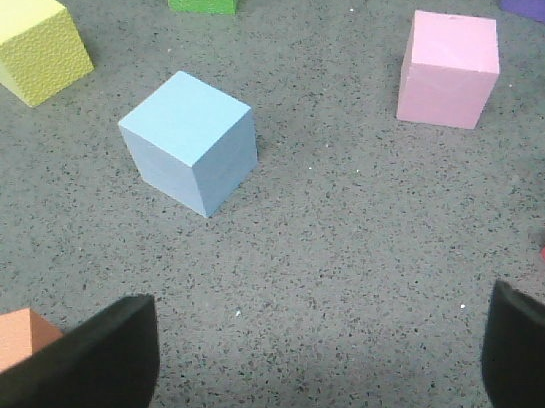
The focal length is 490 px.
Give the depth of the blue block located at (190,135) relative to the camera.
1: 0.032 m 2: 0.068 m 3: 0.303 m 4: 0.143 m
3
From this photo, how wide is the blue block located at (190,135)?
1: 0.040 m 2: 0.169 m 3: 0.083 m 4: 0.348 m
3
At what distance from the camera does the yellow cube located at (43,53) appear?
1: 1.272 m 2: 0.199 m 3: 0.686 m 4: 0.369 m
4
